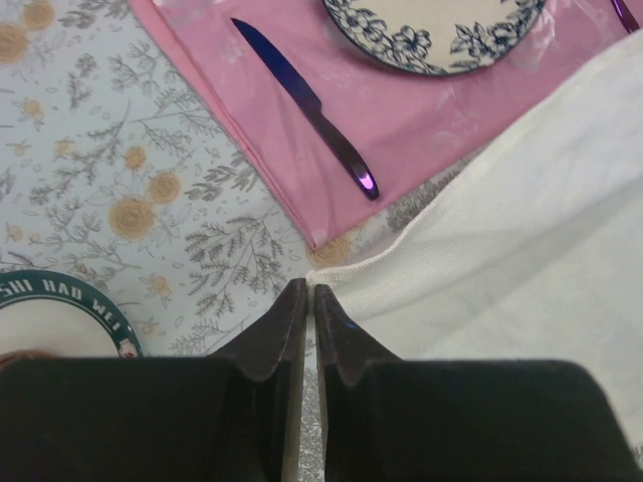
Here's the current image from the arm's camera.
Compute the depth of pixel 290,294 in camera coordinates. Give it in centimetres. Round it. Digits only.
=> 13
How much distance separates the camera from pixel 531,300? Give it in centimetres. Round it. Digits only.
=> 36
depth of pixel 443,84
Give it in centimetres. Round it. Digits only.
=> 36
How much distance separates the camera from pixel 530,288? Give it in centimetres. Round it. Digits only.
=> 36
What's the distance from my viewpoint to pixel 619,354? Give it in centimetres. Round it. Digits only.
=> 36
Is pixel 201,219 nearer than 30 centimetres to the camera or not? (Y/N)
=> N
